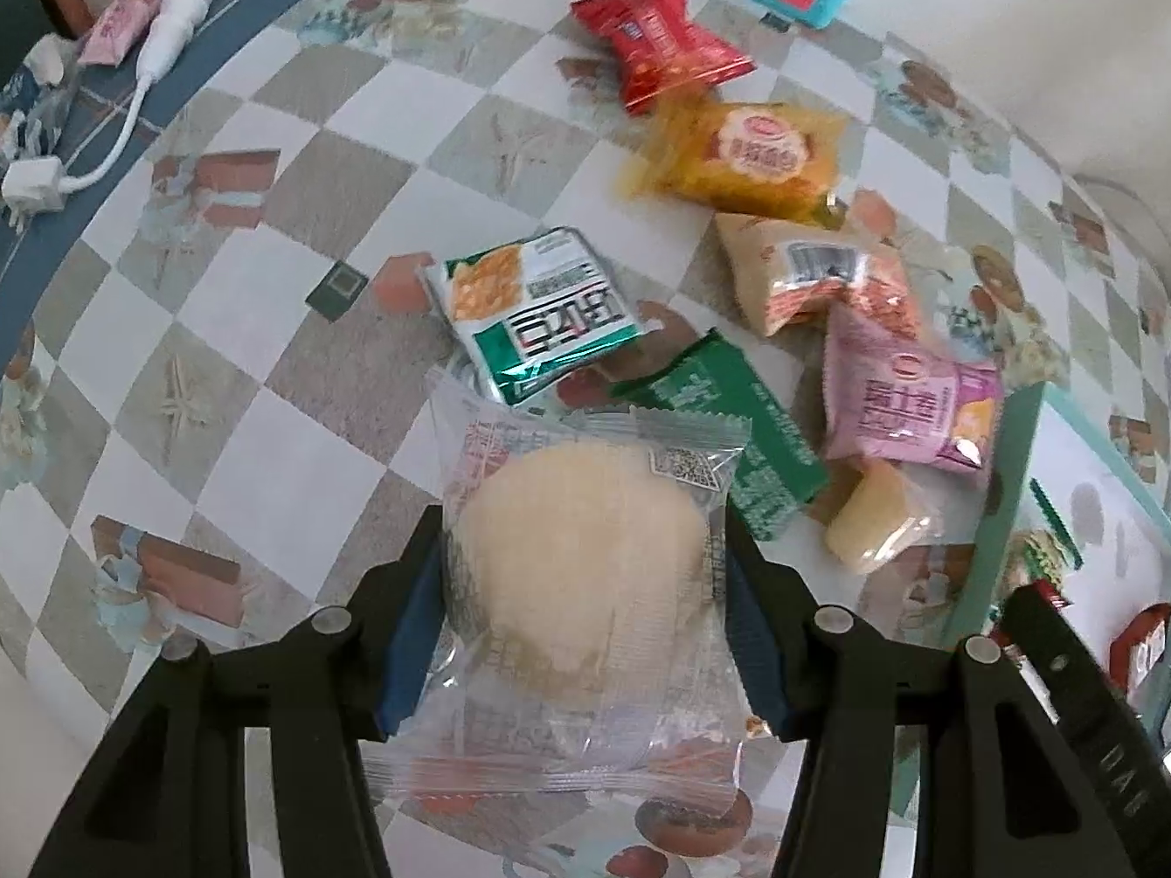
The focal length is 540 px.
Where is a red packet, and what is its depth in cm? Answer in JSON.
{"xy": [660, 42], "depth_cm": 23.4}
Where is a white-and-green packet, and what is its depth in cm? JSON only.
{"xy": [530, 314], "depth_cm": 18.8}
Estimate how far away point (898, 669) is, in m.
0.06
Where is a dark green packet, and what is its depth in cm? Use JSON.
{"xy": [771, 452], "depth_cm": 18.5}
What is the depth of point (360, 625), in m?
0.07
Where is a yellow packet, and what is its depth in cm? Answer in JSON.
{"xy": [745, 155], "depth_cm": 20.8}
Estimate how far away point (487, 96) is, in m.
0.25
